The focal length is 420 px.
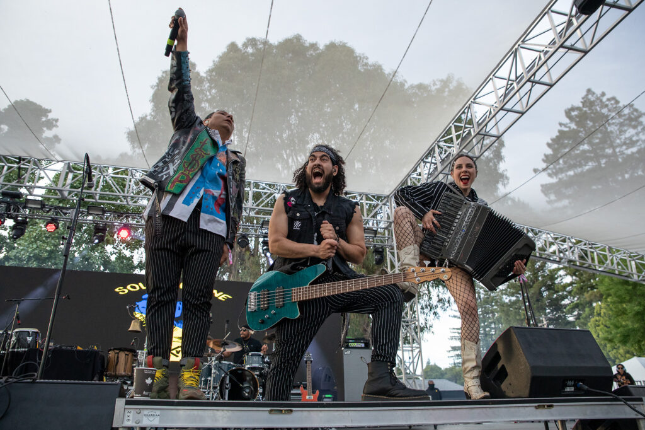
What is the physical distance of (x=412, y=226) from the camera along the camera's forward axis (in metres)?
3.04

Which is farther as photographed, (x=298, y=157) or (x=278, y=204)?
(x=298, y=157)

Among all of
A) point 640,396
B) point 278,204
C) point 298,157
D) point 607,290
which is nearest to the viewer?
point 640,396

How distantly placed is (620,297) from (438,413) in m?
18.7

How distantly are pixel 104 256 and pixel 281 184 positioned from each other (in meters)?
24.6

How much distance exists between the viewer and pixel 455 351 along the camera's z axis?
209 ft

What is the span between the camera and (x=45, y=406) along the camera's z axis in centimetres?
150

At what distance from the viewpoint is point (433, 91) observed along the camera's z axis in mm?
7656

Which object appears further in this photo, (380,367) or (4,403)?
(380,367)

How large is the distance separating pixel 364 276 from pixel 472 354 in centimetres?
92

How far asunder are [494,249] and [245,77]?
19.3 feet

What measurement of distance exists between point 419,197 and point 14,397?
8.83 ft

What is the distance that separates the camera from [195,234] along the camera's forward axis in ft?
7.77

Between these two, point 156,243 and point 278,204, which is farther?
point 278,204

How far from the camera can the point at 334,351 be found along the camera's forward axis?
11602mm

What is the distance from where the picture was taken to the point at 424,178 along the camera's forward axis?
352 inches

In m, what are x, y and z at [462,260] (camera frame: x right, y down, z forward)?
(0.96, 0.31, 2.90)

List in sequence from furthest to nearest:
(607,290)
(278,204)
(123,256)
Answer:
(123,256)
(607,290)
(278,204)

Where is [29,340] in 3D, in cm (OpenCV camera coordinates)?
(-402, 173, 583)

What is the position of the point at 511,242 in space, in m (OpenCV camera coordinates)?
(1.32, 0.19, 2.96)

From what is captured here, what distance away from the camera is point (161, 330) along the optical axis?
2.21 metres

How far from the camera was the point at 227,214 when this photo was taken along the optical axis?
2.64 metres

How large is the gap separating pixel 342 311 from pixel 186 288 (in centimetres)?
98
